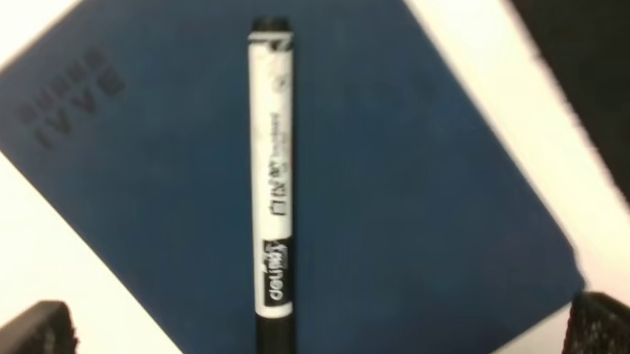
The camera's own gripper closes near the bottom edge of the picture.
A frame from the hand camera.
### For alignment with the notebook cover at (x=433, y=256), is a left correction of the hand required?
No.

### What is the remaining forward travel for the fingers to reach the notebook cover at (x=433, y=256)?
131 millimeters.

